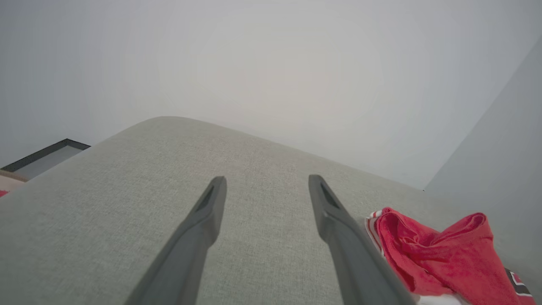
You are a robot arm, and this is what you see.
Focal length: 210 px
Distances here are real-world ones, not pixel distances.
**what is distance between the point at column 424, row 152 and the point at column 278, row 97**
51.8 centimeters.

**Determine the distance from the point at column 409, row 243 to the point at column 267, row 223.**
16.4 centimeters.

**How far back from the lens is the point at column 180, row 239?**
6.7 centimeters.

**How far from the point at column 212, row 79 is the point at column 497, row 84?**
84.1 centimeters.

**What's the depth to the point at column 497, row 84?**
56.1 centimeters.

